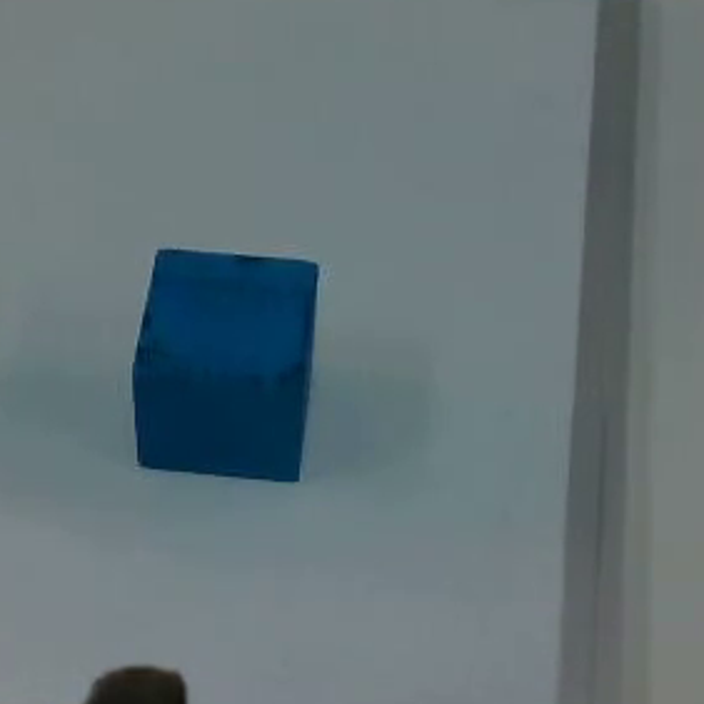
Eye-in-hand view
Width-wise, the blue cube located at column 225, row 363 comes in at 0.050 m.
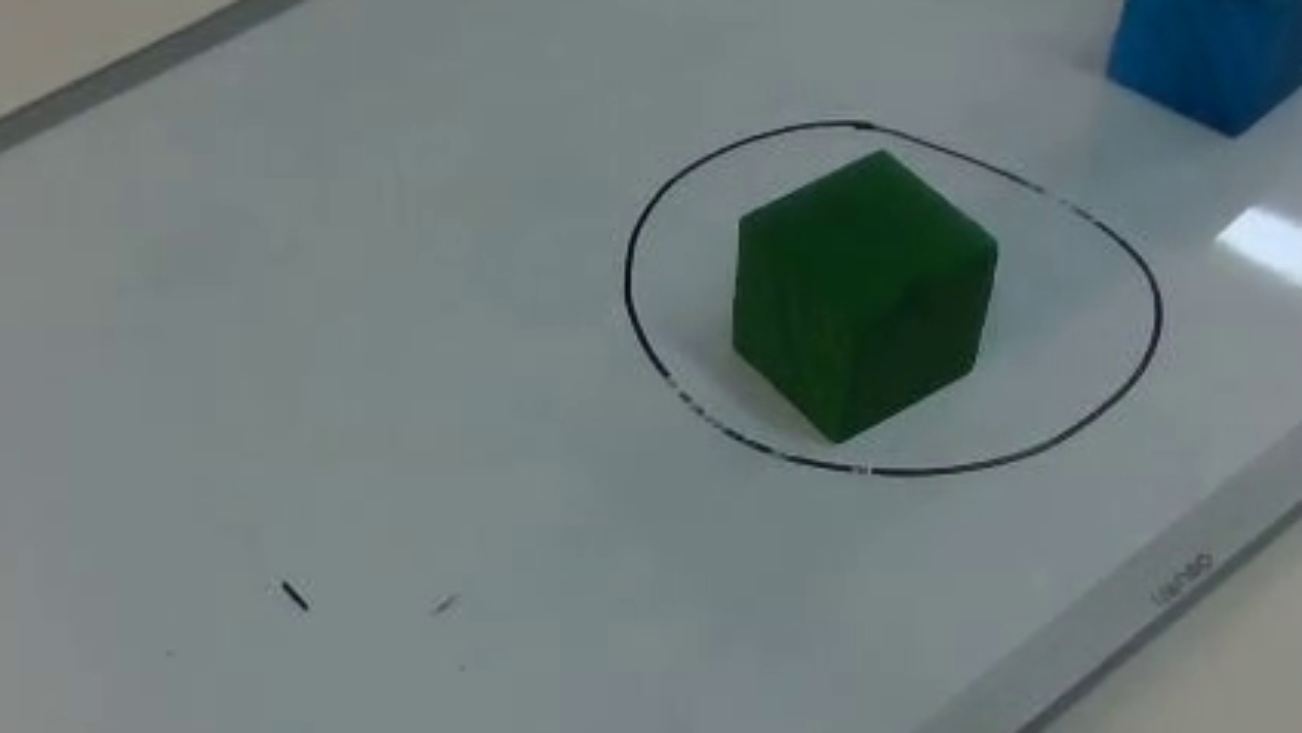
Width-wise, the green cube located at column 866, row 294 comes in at 0.076 m.
